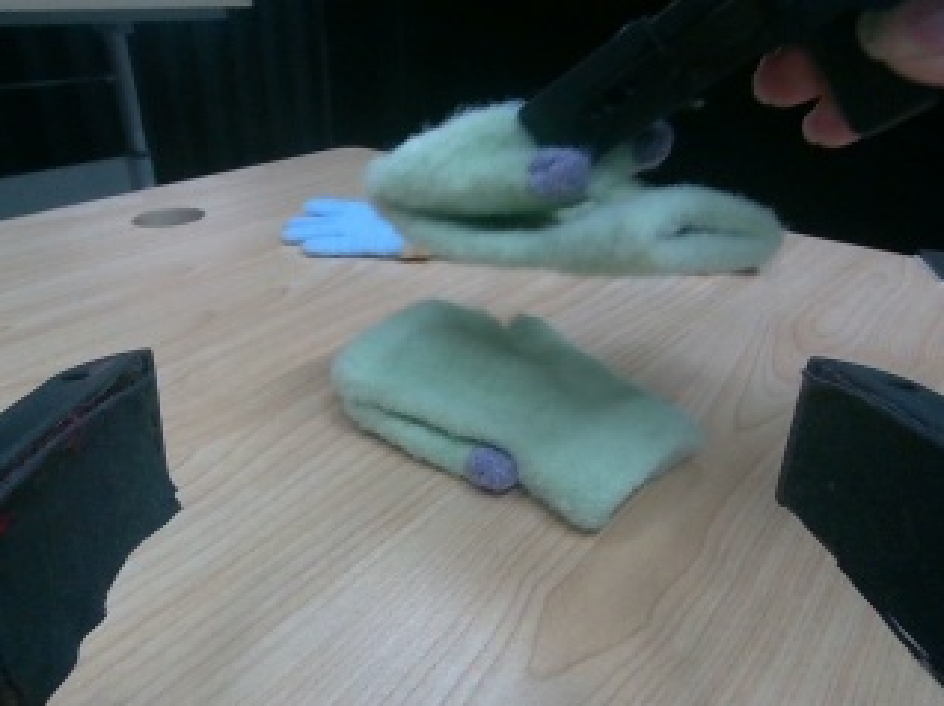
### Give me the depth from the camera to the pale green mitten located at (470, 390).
~21.2cm

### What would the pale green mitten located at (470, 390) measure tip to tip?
~10.7cm

